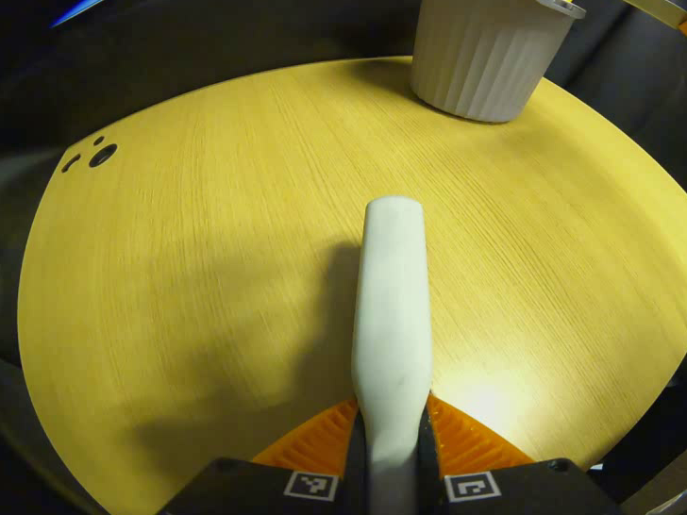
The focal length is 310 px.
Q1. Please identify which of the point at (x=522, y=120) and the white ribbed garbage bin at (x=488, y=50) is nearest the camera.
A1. The white ribbed garbage bin at (x=488, y=50) is nearer the lens.

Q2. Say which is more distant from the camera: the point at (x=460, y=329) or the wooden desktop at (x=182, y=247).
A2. The wooden desktop at (x=182, y=247), it's more distant.

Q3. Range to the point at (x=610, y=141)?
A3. The camera is 33.5 cm from the point at (x=610, y=141).

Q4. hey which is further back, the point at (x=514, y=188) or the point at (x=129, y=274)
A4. The more distant is the point at (x=514, y=188).

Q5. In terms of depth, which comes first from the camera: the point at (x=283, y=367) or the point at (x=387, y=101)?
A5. Should be the point at (x=283, y=367).

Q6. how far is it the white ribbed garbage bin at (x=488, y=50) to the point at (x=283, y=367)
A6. Roughly 38.3 cm in a straight line.

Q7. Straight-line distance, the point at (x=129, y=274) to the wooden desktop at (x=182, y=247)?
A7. Best guess: 5.7 cm.

